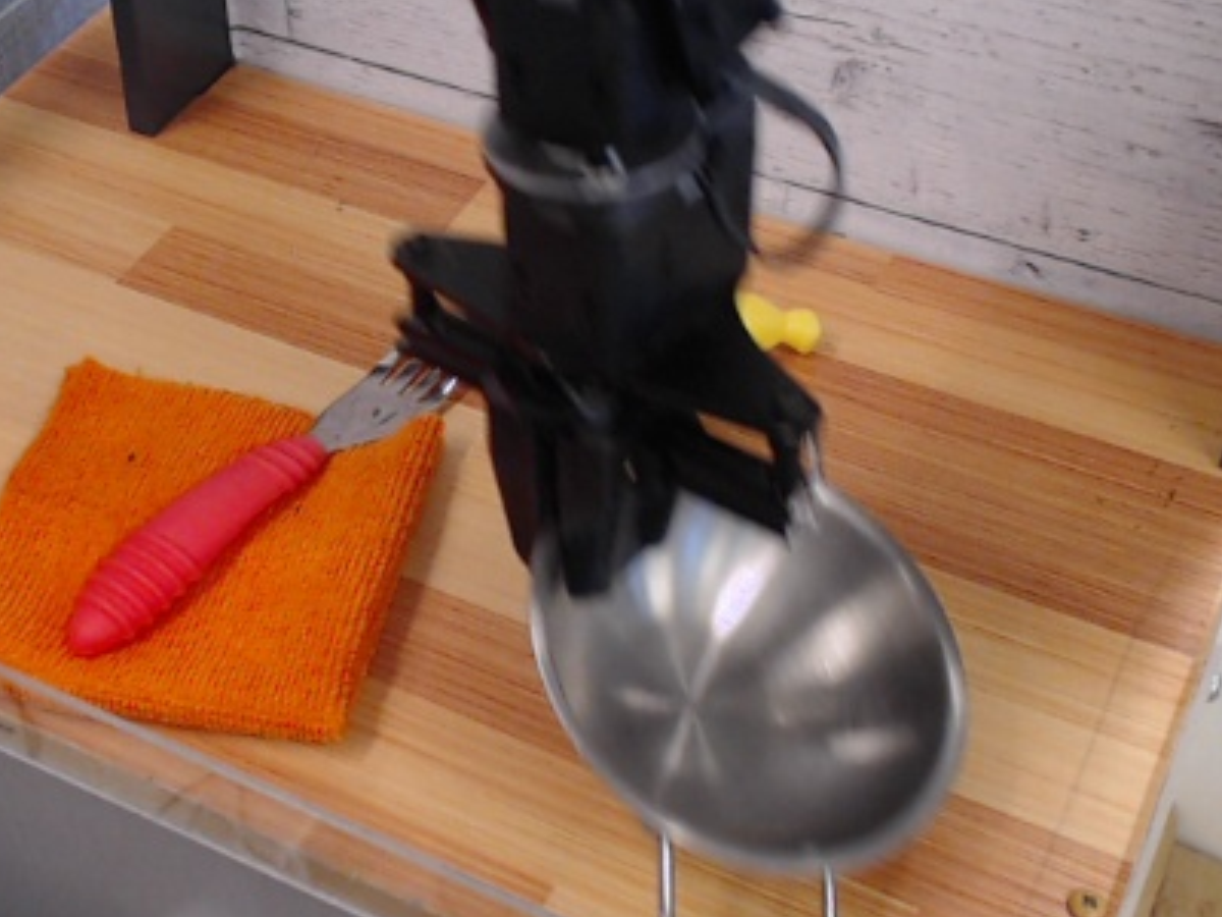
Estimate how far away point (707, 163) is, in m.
0.345
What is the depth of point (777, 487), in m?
0.353
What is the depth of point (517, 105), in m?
0.326
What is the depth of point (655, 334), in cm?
35.5
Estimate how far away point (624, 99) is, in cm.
31.4
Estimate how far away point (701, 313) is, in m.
0.365
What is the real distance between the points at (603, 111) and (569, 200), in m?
0.016
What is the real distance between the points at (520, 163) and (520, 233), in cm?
2.2
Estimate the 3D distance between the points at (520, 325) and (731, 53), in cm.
6.9
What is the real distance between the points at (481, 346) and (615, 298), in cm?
5.7
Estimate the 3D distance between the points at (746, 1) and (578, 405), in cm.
9.0
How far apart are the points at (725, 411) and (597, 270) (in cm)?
3.5
